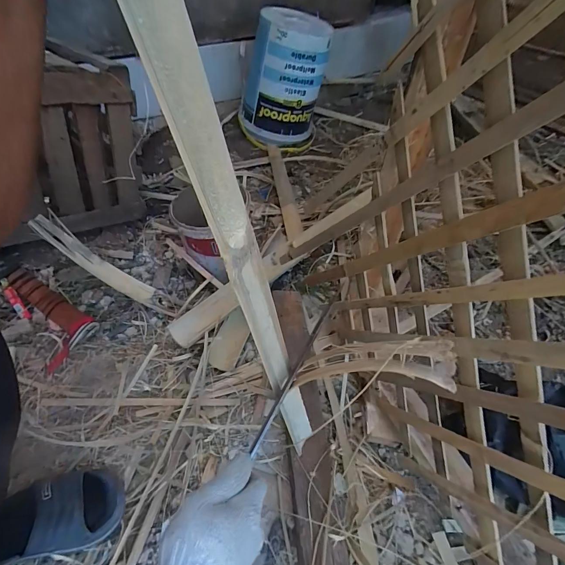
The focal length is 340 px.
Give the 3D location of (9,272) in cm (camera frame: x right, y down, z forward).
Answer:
(-68.7, -2.2, 78.7)

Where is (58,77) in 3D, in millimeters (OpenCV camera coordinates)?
(-449, -402, 670)

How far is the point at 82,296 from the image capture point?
29.42 inches

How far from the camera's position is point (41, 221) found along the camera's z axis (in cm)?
63.8

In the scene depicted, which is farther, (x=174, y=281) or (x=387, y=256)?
(x=174, y=281)

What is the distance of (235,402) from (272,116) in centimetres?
107.2

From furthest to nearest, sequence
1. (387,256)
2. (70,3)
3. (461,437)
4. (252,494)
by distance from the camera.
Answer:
1. (70,3)
2. (387,256)
3. (461,437)
4. (252,494)

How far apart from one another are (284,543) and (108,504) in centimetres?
25.8

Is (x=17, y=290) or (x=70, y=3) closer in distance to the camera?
(x=17, y=290)

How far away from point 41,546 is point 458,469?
1.889 feet

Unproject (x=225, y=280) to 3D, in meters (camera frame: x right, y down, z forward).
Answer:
(-0.132, -0.001, 0.741)

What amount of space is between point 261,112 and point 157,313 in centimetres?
90.4

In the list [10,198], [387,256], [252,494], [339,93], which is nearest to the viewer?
[10,198]

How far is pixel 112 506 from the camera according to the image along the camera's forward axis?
43.2cm

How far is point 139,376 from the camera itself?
0.581m

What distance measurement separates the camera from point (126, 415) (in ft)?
1.788

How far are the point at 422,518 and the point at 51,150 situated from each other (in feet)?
3.331

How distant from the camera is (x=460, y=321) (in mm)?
360

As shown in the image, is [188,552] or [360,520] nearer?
[188,552]

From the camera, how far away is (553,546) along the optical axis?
0.297 m

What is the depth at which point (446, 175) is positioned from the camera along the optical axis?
0.348 m

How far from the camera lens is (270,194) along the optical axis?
3.735 feet

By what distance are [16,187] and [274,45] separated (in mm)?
1133
